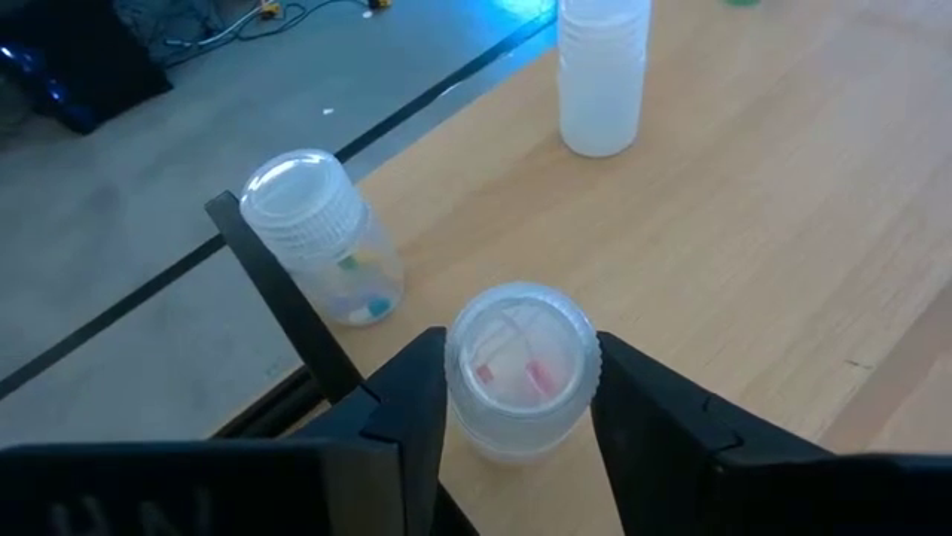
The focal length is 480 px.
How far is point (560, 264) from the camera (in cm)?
18.1
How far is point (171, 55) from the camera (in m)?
2.273
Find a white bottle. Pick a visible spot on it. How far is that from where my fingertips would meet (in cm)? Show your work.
Where the fingertips would meet: at (524, 356), depth ~ 11.0 cm
White bottle: at (603, 24), depth ~ 16.3 cm
Ahead = object depth - fingertip depth = 16.3 - 11.0 = 5.3 cm
Right of the fingertips ~ 3.2 cm
Down from the fingertips ~ -10.3 cm
Total distance = sqrt(ahead**2 + right**2 + down**2) = sqrt(5.3**2 + 3.2**2 + (-10.3)**2) = 12.0 cm
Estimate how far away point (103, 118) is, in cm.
221.4
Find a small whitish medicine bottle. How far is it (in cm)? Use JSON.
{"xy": [305, 209], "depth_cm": 13.9}
